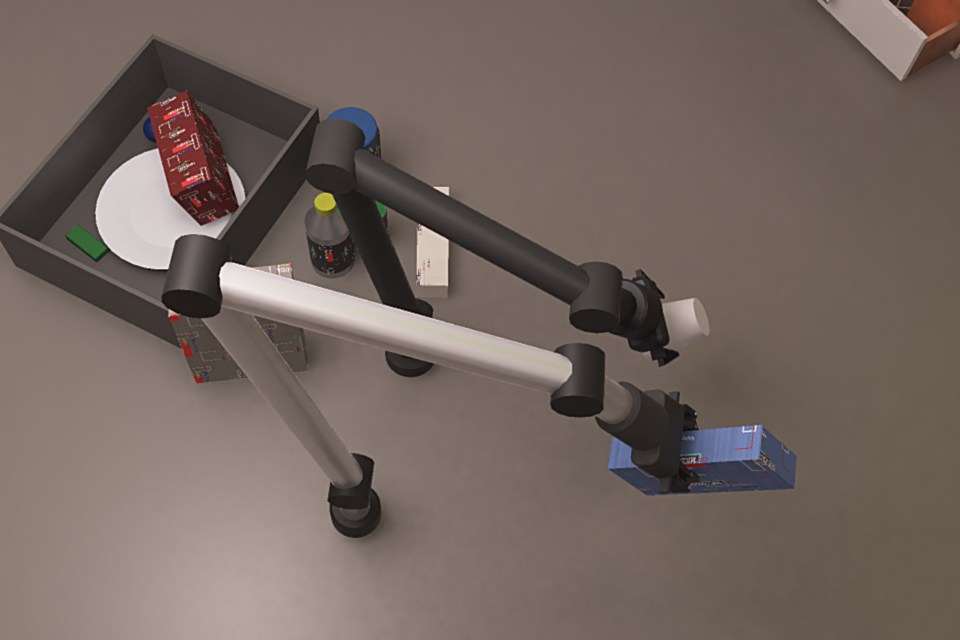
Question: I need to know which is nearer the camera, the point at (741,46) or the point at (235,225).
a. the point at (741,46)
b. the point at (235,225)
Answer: b

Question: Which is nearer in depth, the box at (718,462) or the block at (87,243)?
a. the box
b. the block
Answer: a

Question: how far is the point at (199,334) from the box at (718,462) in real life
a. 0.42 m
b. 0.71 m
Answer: b

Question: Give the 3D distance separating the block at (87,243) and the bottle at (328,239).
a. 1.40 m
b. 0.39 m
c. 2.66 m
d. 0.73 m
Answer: b

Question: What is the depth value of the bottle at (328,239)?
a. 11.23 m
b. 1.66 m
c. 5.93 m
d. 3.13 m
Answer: b

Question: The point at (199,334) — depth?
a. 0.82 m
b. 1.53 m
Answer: b

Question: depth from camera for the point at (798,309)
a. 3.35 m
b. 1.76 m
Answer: b

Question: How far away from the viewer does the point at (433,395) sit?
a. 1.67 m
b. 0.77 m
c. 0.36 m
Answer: a

